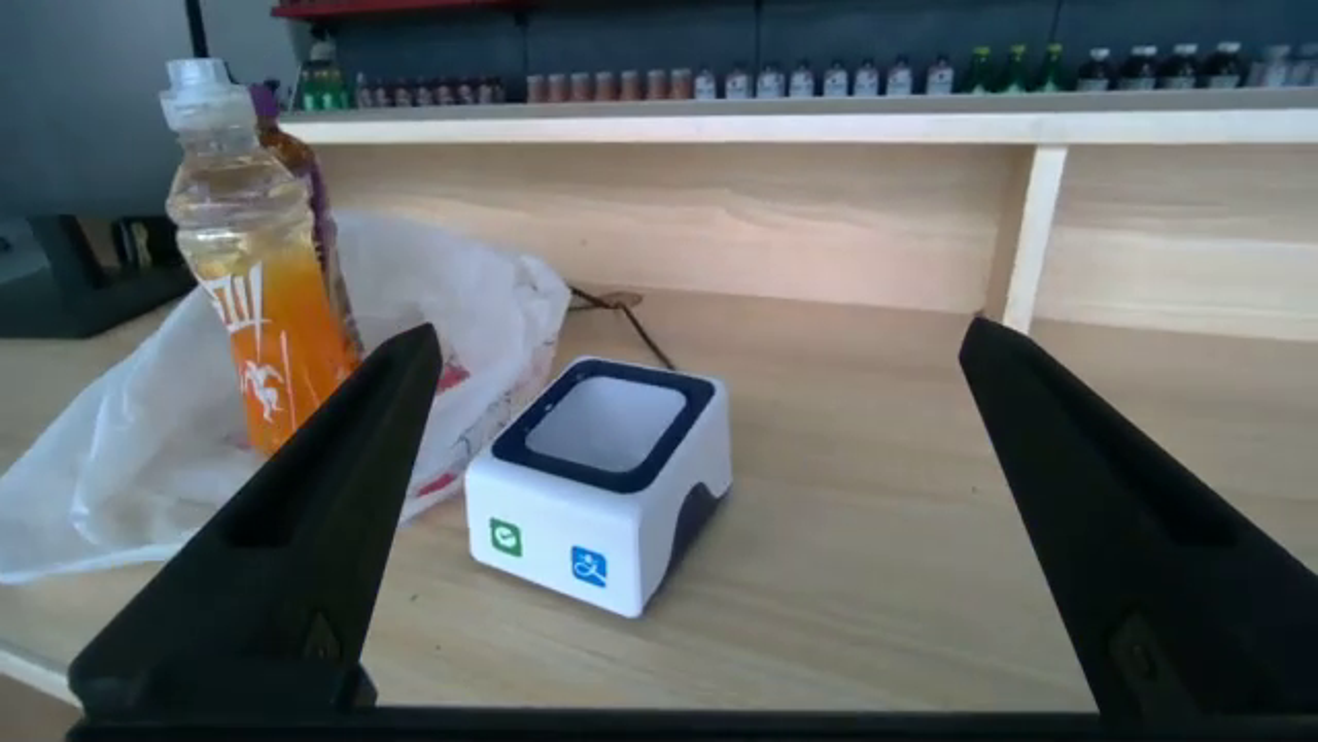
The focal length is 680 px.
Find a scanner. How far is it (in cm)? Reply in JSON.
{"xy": [602, 485], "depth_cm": 30.2}
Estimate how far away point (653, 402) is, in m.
0.352
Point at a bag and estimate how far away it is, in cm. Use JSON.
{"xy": [474, 310], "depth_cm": 54.3}
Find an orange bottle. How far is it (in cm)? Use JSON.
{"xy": [248, 310], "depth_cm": 37.3}
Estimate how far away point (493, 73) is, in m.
2.064
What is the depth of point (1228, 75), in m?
1.467
